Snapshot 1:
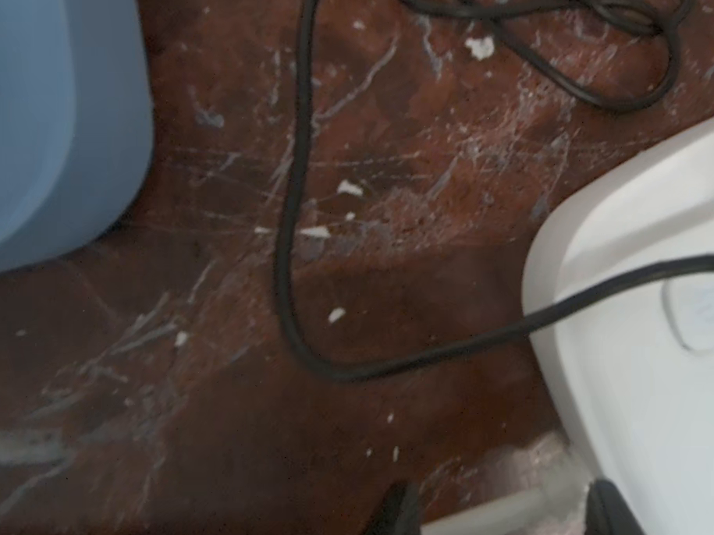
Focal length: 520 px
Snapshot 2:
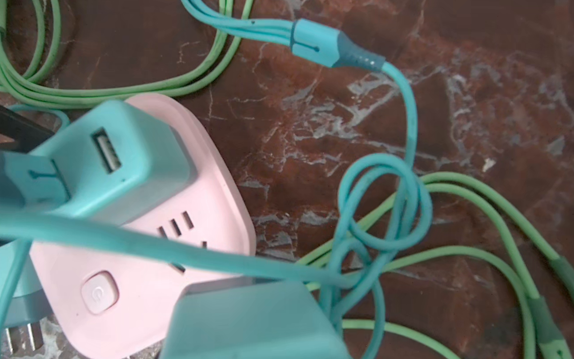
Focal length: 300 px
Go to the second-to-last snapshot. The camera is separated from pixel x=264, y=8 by 12 cm.
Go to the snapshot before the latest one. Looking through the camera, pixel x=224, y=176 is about 12 cm away.
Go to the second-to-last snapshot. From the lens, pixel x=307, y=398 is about 12 cm away.
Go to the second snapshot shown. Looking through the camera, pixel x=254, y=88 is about 16 cm away.
